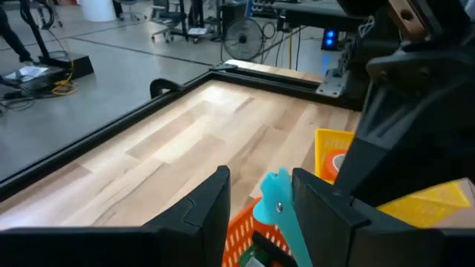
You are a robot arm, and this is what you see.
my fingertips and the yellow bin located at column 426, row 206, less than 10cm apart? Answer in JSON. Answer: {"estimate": false}
